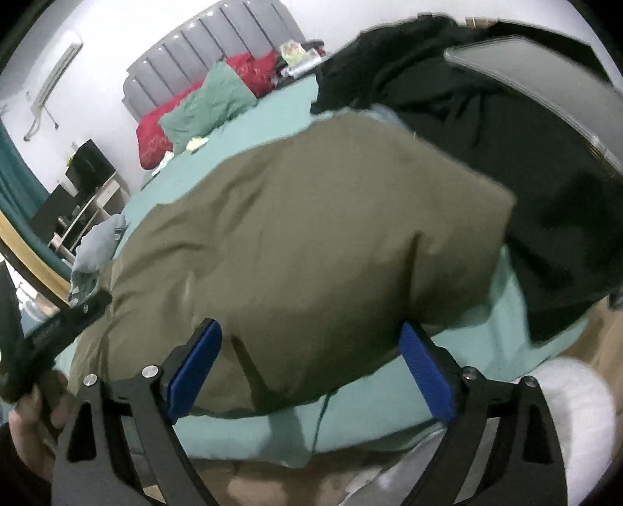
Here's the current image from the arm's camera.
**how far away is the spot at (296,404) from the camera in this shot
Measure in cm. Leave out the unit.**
13.9

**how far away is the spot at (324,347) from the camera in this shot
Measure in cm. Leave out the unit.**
11.7

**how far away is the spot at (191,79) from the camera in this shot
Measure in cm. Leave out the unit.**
126.2

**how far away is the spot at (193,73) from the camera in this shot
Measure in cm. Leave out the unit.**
123.0

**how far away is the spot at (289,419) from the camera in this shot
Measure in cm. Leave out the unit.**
13.4

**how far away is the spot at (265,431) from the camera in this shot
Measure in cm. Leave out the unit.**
13.5

